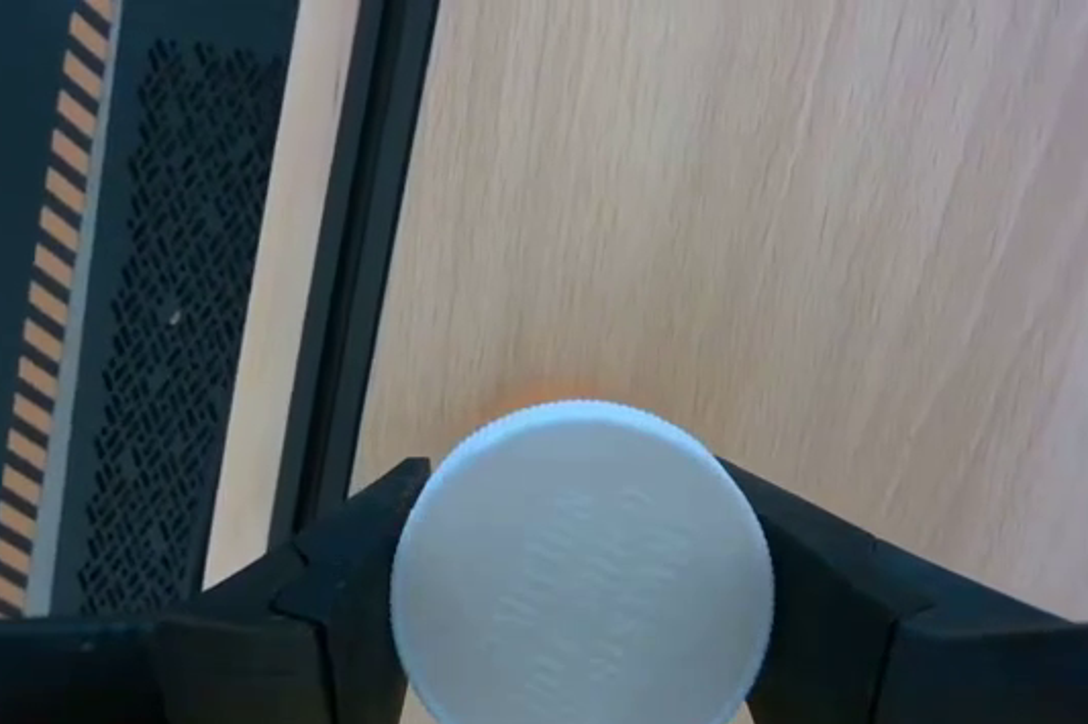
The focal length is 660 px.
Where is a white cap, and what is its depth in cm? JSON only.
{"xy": [584, 572], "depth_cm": 7.4}
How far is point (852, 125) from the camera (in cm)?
13.2
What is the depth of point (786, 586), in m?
0.077
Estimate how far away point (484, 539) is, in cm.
7.4
